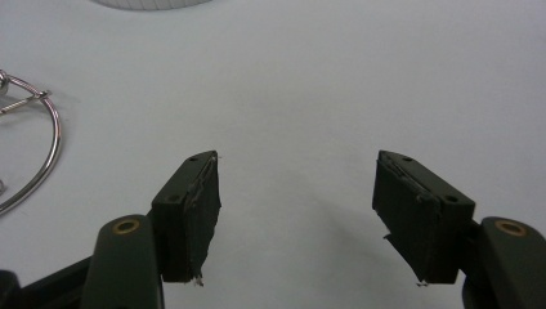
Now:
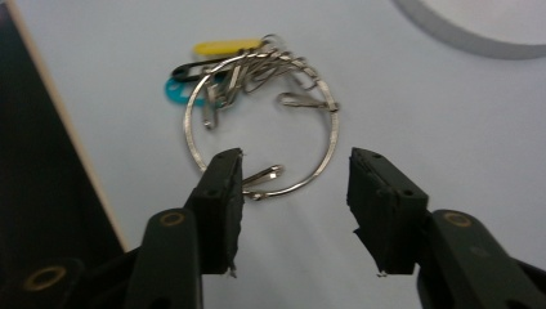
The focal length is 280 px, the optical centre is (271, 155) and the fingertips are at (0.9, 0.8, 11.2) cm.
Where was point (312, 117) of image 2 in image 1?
[39, 119]
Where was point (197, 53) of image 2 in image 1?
out of view
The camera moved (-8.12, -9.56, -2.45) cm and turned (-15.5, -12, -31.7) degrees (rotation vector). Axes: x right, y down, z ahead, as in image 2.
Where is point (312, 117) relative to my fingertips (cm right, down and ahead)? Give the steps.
Match in image 1: (39, 119)
Lens distortion: small
Without the rotation = (39, 119) rotated by (15.5, 12, 31.7) degrees = (171, -54)
Parallax in y = -54 - 117 = -171 px
Pixels from centre = -54 - 155 = -209 px
Depth = (focal length × move down - pixels from centre × move ahead) / parallax = (280 × (-9.56) - (-209) × (-2.45)) / (-171) = (-2676.8 - 512.05) / (-171) = -3188.85 / (-171) = 18.6 cm
Right of the camera = (x - centre x) × depth / focal length = (312 - 271) × 18.6 / 280 = 2.7 cm
Down from the camera = (y - centre y) × depth / focal length = (117 - 155) × 18.6 / 280 = -2.5 cm
Offset = (right, down, depth) - fingertips = (2.7, -2.5, 18.6) - (0.9, 0.8, 11.2) = (1.8, -3.3, 7.4) cm
Between the fingers? no
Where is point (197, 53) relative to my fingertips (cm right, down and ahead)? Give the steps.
Match in image 1: out of view, so can't triangulate
Depth by eye ≈ 19.0 cm
Right of the camera = (x - centre x) × depth / focal length = (197 - 271) × 19.0 / 280 = -5.0 cm
Down from the camera = (y - centre y) × depth / focal length = (53 - 155) × 19.0 / 280 = -6.9 cm
Offset = (right, down, depth) - fingertips = (-5.0, -6.9, 19.0) - (0.9, 0.8, 11.2) = (-5.9, -7.7, 7.8) cm
Between the fingers? no
